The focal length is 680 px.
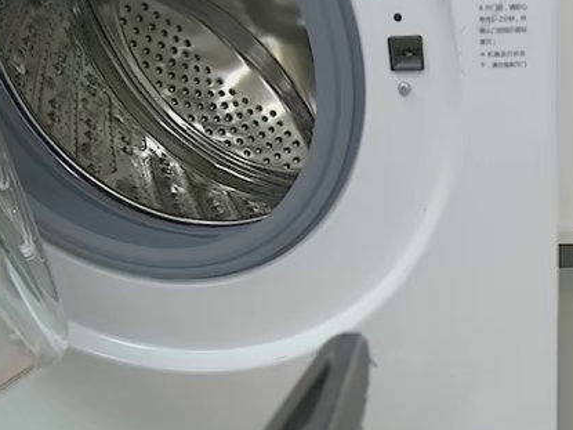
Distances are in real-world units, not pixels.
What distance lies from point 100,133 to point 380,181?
44.4 centimetres

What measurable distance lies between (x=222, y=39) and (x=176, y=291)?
407 mm

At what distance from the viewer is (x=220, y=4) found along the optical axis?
904 millimetres

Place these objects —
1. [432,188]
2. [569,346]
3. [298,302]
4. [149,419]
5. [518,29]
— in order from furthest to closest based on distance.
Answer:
[569,346] → [149,419] → [298,302] → [432,188] → [518,29]

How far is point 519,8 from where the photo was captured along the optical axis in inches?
16.27

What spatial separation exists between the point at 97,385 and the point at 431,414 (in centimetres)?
30.4

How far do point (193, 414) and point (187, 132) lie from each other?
0.42 meters

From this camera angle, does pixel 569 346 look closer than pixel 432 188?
No

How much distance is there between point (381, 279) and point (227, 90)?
466 mm

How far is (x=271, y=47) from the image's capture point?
907 mm

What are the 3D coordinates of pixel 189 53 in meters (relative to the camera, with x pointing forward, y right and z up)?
(0.937, -0.110, 0.194)

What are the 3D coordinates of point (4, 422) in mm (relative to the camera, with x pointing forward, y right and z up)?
(735, -267, -204)

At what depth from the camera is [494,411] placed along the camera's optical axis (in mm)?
551

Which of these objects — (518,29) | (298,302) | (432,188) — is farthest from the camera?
(298,302)

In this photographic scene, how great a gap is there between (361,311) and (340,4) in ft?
0.75

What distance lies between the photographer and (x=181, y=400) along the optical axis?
650 millimetres

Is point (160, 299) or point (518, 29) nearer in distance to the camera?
point (518, 29)

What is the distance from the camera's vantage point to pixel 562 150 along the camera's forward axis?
1.03 metres

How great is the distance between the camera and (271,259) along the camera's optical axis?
578 mm

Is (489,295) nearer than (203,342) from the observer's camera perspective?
Yes

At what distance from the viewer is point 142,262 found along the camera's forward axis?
2.029 feet

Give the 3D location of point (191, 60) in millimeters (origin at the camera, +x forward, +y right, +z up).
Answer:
(941, -109, 186)

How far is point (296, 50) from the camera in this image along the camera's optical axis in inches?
35.10
